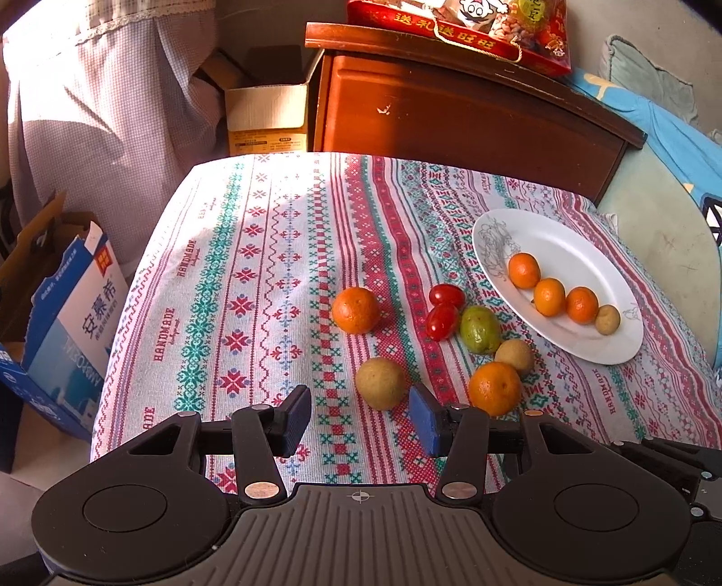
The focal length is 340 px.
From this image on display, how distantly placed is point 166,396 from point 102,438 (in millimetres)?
48

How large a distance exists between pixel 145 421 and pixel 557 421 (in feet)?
0.628

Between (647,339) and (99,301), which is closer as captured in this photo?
(647,339)

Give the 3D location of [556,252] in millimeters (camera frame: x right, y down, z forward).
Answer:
(209, -64, 317)

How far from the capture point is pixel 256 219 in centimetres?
27.9

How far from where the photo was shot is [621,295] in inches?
11.10

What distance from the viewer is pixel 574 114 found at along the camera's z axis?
319 mm

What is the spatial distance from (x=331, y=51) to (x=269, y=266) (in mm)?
249

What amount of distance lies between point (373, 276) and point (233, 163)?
0.209 m

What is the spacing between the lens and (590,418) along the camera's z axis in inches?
7.68

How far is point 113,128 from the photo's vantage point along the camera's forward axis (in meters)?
0.309

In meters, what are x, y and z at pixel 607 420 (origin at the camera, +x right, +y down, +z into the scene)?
(0.182, 0.081, 0.193)

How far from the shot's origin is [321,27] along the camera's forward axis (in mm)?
244

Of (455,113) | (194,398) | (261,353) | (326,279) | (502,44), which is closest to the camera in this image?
(194,398)

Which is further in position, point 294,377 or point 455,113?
point 455,113

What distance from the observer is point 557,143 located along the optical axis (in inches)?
14.12

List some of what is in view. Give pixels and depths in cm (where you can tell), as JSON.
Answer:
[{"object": "red gift bag", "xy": [460, 27]}, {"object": "brown fruit", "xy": [380, 383], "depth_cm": 17.1}, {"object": "wooden cabinet", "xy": [451, 104], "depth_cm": 32.6}, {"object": "orange", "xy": [495, 387], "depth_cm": 17.7}]

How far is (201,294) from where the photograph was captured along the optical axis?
213mm
